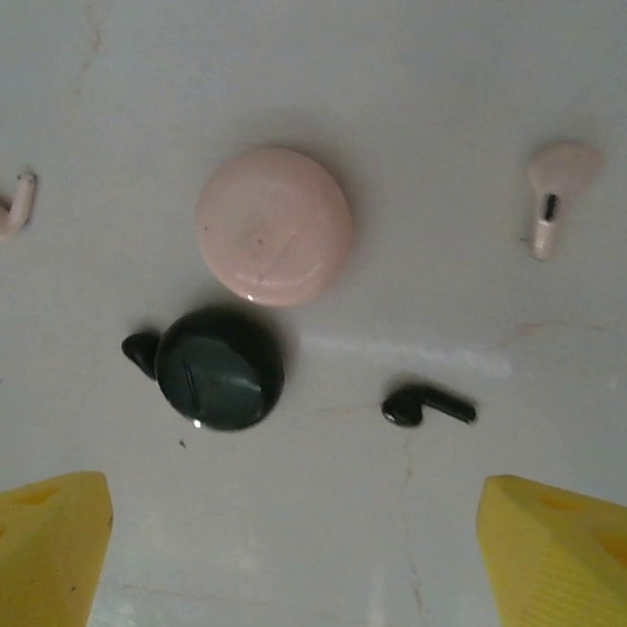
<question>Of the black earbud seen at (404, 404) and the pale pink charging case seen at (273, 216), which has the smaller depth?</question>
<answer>the pale pink charging case</answer>
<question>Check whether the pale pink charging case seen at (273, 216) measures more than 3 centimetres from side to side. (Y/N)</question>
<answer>Y</answer>
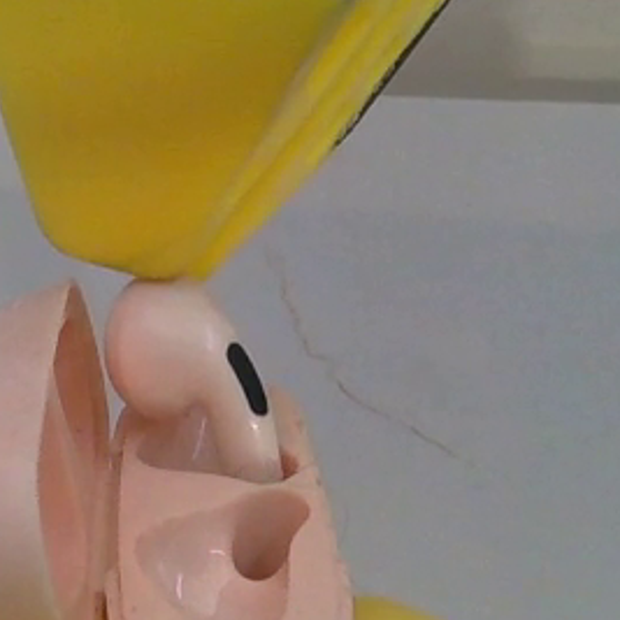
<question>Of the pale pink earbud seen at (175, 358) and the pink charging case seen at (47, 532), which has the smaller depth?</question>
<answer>the pink charging case</answer>
